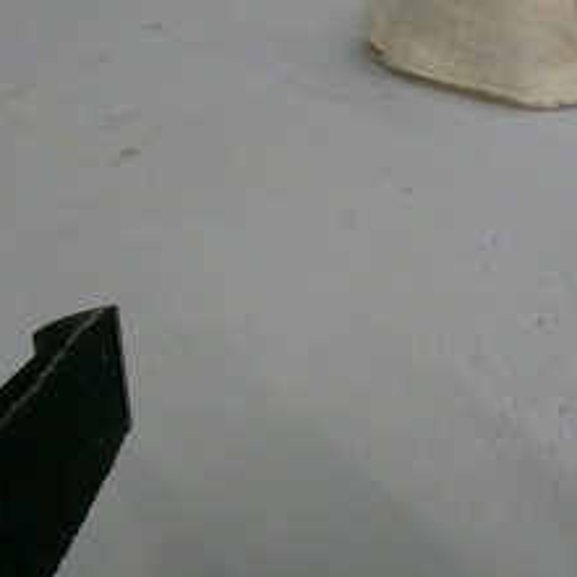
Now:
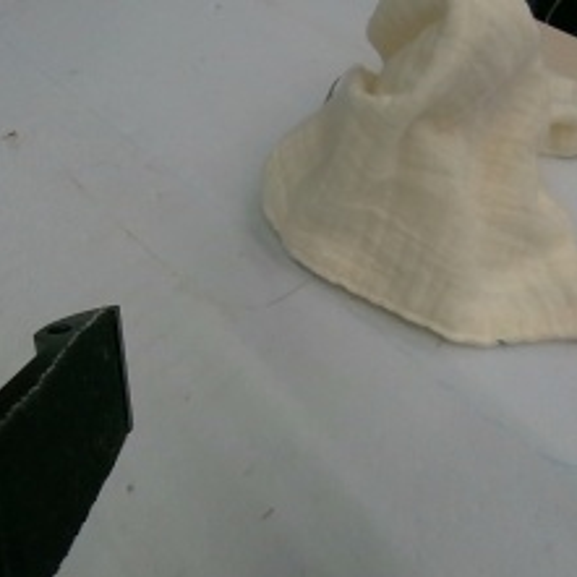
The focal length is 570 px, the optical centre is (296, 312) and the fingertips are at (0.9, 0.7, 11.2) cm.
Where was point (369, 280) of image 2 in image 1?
[456, 70]
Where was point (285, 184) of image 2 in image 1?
[385, 13]
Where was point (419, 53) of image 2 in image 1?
out of view
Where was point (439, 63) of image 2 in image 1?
out of view
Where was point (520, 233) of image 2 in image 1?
[564, 39]
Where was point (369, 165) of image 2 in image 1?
out of view
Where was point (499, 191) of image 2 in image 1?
[547, 3]
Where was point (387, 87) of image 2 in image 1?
out of view
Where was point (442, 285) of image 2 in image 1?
[513, 59]
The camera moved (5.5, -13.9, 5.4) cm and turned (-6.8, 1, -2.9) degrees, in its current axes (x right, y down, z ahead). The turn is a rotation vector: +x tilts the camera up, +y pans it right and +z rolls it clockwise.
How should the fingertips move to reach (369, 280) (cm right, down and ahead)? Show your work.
In image 1: (456, 70)
Lens distortion: small
Corrected for the turn = (456, 70) rotated by (6.8, -1, 2.9) degrees = (469, -4)
Parallax in y = -4 - 280 = -284 px
Pixels from centre = -4 - 312 = -316 px
Depth = (focal length * move down - pixels from centre * move ahead) / parallax = (570 * (-13.9) - (-316) * 5.4) / (-284) = (-7923 - (-1706.4)) / (-284) = -6216.6 / (-284) = 21.9 cm
Right of the camera = (x - centre x) * depth / focal length = (369 - 296) * 21.9 / 570 = 2.8 cm
Down from the camera = (y - centre y) * depth / focal length = (280 - 312) * 21.9 / 570 = -1.2 cm
From the fingertips = (right, down, depth) - fingertips = (2.8, -1.2, 21.9) - (0.9, 0.7, 11.2) = (1.9, -1.9, 10.7) cm
Is that point where the fingertips would close? no
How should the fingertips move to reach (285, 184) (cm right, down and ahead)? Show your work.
In image 1: (385, 13)
Lens distortion: small
Corrected for the turn = (385, 13) rotated by (6.8, -1, 2.9) degrees = (399, -73)
Parallax in y = -73 - 184 = -257 px
Pixels from centre = -73 - 312 = -385 px
Depth = (focal length * move down - pixels from centre * move ahead) / parallax = (570 * (-13.9) - (-385) * 5.4) / (-257) = (-7923 - (-2079)) / (-257) = -5844 / (-257) = 22.7 cm
Right of the camera = (x - centre x) * depth / focal length = (285 - 296) * 22.7 / 570 = -0.4 cm
Down from the camera = (y - centre y) * depth / focal length = (184 - 312) * 22.7 / 570 = -5.1 cm
From the fingertips = (right, down, depth) - fingertips = (-0.4, -5.1, 22.7) - (0.9, 0.7, 11.2) = (-1.3, -5.8, 11.5) cm
Is that point where the fingertips would close? no
